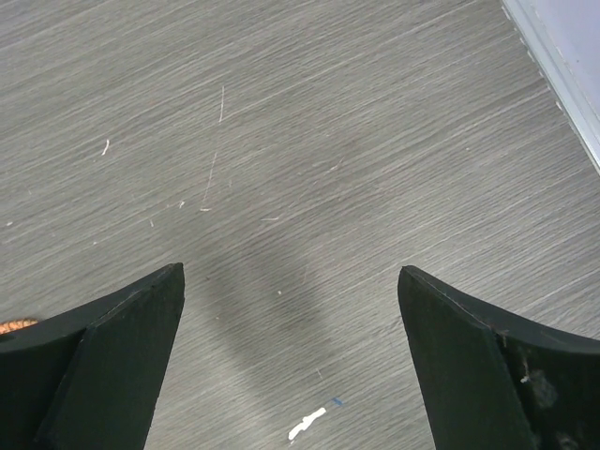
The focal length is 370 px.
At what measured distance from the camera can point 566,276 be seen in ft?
0.882

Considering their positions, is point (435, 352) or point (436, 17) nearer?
point (435, 352)

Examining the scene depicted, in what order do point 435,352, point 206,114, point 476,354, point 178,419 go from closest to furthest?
1. point 476,354
2. point 435,352
3. point 178,419
4. point 206,114

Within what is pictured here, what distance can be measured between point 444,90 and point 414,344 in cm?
22.5

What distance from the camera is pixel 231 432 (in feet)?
0.828

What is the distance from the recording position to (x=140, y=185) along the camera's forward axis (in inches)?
10.63

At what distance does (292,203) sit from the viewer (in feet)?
0.887

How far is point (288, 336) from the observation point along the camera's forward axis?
0.260 meters

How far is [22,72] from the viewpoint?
0.278 meters

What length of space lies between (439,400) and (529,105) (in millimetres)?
267

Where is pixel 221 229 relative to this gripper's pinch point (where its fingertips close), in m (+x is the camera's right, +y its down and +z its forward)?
(-0.051, -0.018, 0.118)

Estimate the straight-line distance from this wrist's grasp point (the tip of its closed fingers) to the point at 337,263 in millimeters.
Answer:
122

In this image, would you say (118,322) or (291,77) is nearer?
(118,322)

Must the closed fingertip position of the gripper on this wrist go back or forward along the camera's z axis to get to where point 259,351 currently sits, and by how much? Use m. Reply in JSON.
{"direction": "forward", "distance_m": 0.109}

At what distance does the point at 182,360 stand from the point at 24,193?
16.9 centimetres

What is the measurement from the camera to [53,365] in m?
0.070

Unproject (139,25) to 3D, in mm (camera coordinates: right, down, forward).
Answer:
(-121, -158, 283)

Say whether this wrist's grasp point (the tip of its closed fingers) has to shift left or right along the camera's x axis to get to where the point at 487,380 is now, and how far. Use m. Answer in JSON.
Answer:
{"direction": "right", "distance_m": 0.045}

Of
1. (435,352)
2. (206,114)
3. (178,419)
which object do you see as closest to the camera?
(435,352)

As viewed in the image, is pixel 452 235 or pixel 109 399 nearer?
pixel 109 399

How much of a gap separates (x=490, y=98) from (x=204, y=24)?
0.752 feet

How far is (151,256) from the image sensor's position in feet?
0.868

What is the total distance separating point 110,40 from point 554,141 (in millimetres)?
351

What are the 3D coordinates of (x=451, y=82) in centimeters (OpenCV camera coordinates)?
(12.1, -11.3, 28.3)

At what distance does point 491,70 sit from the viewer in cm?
28.5

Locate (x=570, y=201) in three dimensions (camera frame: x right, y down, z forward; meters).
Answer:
(0.208, -0.021, 0.275)

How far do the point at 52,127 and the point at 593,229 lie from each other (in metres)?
0.413
